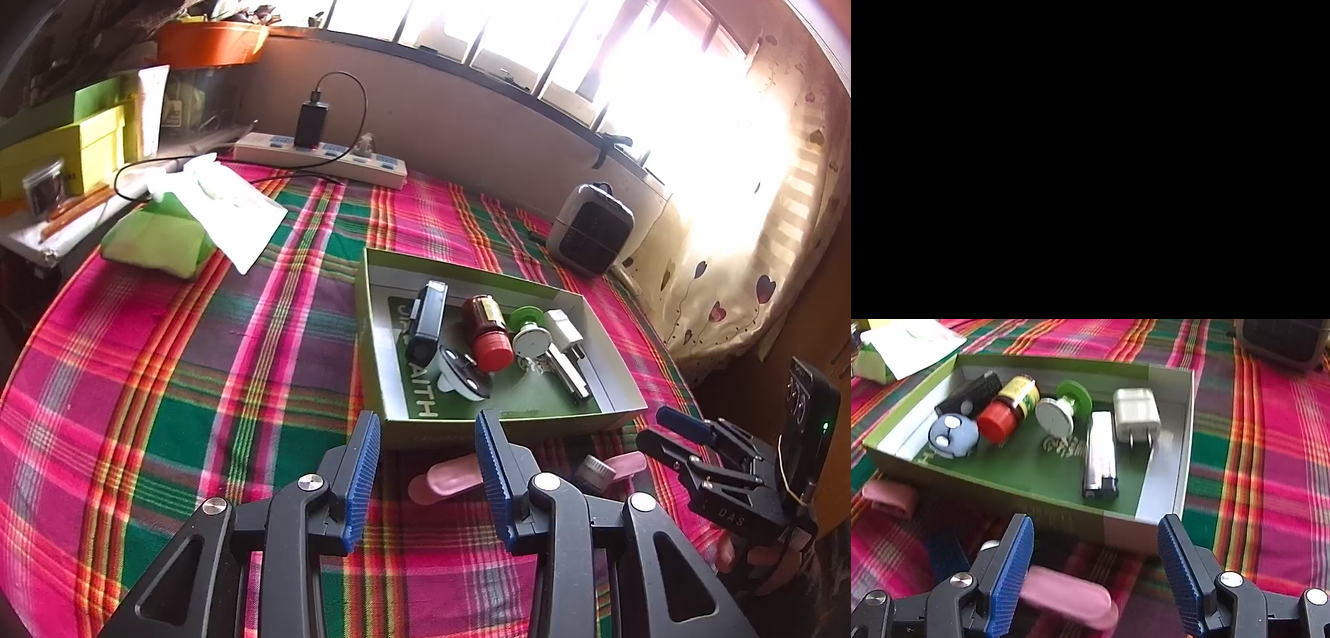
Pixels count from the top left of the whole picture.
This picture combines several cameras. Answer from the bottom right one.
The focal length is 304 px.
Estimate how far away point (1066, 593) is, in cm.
12.9
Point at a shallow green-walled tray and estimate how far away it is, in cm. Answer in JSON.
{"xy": [1144, 526], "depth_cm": 14.2}
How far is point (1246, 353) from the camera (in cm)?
33.7
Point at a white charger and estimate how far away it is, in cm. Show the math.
Position in the image: (1137, 416)
Endpoints: (1114, 417), (1158, 414)
Size in the image = √((1158 − 1114)² + (417 − 414)²) = 44 px
Real size ≈ 3.3 cm
Depth = focal length × real size ÷ size in the image = 304 × 3.3 ÷ 44 = 22.8 cm
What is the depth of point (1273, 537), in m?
0.161
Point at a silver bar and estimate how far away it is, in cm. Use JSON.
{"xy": [1101, 460], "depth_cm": 20.2}
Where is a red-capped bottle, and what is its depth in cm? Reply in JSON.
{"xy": [1009, 408], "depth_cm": 22.6}
